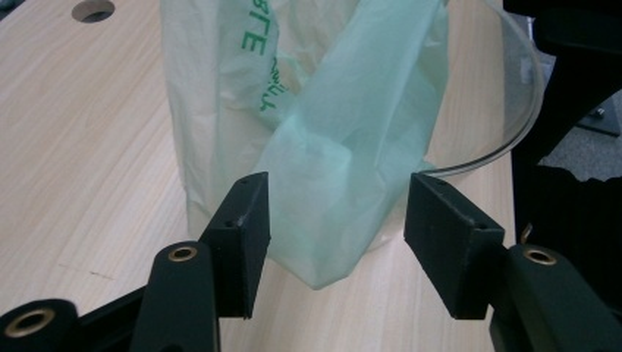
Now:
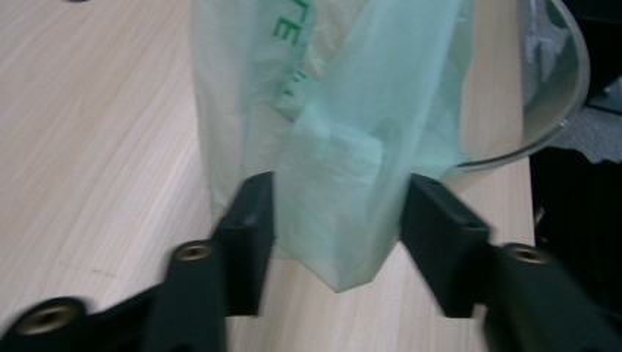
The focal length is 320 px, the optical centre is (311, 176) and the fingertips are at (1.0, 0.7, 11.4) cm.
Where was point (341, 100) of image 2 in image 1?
[317, 112]
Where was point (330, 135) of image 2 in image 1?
[306, 144]
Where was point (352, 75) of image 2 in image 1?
[329, 91]
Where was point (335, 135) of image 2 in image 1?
[310, 144]
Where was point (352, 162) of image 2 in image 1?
[325, 168]
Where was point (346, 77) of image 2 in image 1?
[324, 92]
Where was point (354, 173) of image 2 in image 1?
[326, 179]
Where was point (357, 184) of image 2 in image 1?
[329, 188]
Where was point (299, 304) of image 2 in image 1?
[287, 309]
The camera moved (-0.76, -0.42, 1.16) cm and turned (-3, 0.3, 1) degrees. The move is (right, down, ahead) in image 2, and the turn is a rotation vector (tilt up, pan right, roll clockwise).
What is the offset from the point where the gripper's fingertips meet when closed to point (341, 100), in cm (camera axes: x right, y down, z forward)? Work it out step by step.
Same point in image 1: (317, 112)
Lens distortion: small
Without the rotation = (317, 112) rotated by (3, -0.3, -1) degrees = (314, 94)
Shift in x = 314 - 341 = -27 px
Pixels from centre = 314 - 311 = 3 px
Depth = (focal length * move right - pixels from centre * move ahead) / shift = (320 * (-0.76) - 3 * 1.16) / (-27) = (-243.2 - 3.48) / (-27) = -246.68 / (-27) = 9.1 cm
Right of the camera = (x - centre x) * depth / focal length = (341 - 311) * 9.1 / 320 = 0.9 cm
Down from the camera = (y - centre y) * depth / focal length = (100 - 176) * 9.1 / 320 = -2.2 cm
From the fingertips = (right, down, depth) - fingertips = (0.9, -2.2, 9.1) - (1.0, 0.7, 11.4) = (-0.1, -2.9, -2.3) cm
Between the fingers? no
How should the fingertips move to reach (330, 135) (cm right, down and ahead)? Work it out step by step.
Same point in image 1: (306, 144)
Lens distortion: small
Without the rotation = (306, 144) rotated by (3, -0.3, -1) degrees = (304, 127)
Shift in x = 304 - 330 = -26 px
Pixels from centre = 304 - 311 = -7 px
Depth = (focal length * move right - pixels from centre * move ahead) / shift = (320 * (-0.76) - (-7) * 1.16) / (-26) = (-243.2 - (-8.12)) / (-26) = -235.08 / (-26) = 9.0 cm
Right of the camera = (x - centre x) * depth / focal length = (330 - 311) * 9.0 / 320 = 0.5 cm
Down from the camera = (y - centre y) * depth / focal length = (135 - 176) * 9.0 / 320 = -1.2 cm
From the fingertips = (right, down, depth) - fingertips = (0.5, -1.2, 9.0) - (1.0, 0.7, 11.4) = (-0.5, -1.9, -2.4) cm
Between the fingers? no
